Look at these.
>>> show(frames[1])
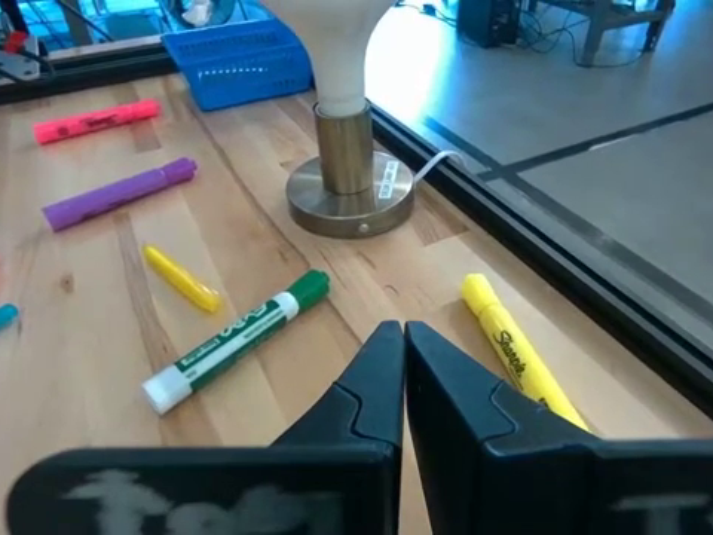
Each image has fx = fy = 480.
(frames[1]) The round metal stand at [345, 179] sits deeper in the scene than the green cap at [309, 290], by 6.0 centimetres.
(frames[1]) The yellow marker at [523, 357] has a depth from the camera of 24.7 centimetres.
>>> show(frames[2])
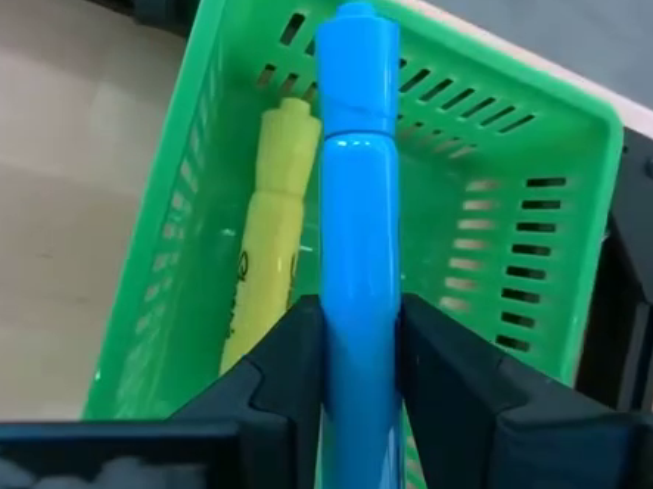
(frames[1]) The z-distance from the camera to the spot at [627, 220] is 178.9 centimetres.
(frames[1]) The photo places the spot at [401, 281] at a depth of 31.5 centimetres.
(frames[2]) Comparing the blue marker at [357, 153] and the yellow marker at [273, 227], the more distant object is the yellow marker.
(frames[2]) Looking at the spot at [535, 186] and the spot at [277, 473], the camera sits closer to the spot at [277, 473].
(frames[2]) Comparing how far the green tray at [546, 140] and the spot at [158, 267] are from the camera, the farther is the green tray at [546, 140].
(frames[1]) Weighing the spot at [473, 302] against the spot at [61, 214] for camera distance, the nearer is the spot at [473, 302].
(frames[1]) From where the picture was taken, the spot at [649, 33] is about 313.1 centimetres away.
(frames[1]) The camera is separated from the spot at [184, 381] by 24.4 centimetres.
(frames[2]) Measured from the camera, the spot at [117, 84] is 14.4 centimetres away.
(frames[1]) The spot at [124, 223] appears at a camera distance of 37.1 centimetres.
